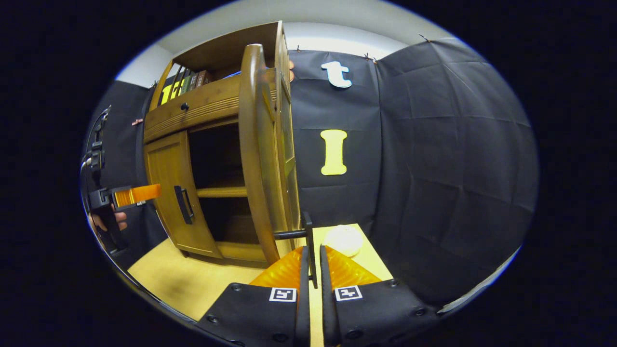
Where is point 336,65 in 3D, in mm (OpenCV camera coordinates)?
(189, -903, 813)

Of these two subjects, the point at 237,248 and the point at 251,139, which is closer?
the point at 251,139

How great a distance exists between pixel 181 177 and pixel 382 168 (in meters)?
1.134

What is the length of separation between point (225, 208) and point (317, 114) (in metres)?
0.857

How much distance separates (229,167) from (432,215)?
3.651ft

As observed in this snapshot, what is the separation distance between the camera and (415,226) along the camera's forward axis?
28.81 inches

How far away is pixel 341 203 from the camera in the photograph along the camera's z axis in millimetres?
1081

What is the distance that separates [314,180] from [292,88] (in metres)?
0.711

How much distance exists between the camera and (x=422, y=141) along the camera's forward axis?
661 mm

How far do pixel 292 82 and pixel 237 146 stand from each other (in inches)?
23.92

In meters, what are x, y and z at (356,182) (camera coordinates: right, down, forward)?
(0.333, 0.040, 1.049)

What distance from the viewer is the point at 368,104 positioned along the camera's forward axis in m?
0.917

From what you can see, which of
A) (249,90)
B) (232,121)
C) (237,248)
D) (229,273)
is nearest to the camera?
(249,90)

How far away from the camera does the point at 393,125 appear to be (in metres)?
0.854

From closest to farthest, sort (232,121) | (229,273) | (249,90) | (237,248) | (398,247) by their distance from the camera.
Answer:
(249,90), (232,121), (229,273), (237,248), (398,247)

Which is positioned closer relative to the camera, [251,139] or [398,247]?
[251,139]

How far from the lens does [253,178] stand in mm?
100

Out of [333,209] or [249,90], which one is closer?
[249,90]

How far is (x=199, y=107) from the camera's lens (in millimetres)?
313

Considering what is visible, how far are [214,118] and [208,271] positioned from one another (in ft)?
2.121

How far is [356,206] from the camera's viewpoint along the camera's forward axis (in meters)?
1.097

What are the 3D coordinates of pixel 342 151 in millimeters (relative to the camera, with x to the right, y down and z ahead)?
(212, -195, 983)

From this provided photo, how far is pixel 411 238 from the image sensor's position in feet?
2.435
